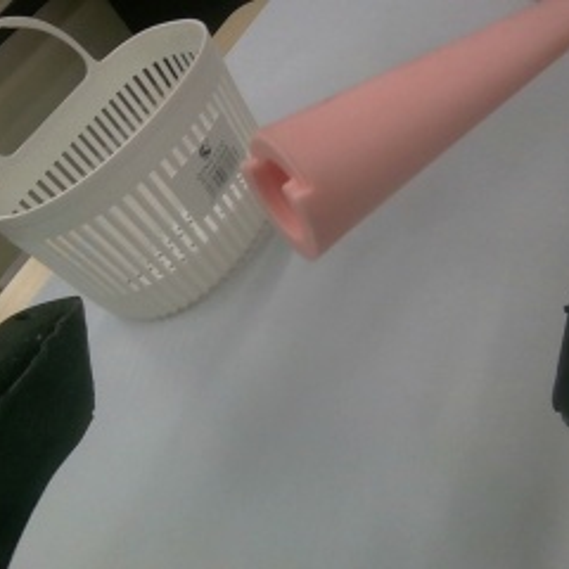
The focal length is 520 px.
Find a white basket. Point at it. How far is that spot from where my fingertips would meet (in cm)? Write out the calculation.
Where the fingertips would meet: at (312, 318), depth ≈ 11.4 cm
White basket: at (119, 195), depth ≈ 23.5 cm
Ahead = object depth − fingertip depth = 23.5 − 11.4 = 12.1 cm
Right of the fingertips ≈ -7.8 cm
Down from the fingertips ≈ -4.8 cm
Straight-line distance = √(ahead² + right² + down²) = √(12.1² + (-7.8)² + (-4.8)²) = 15.2 cm
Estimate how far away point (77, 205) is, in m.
0.230
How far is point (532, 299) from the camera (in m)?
0.203
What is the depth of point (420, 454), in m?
0.187
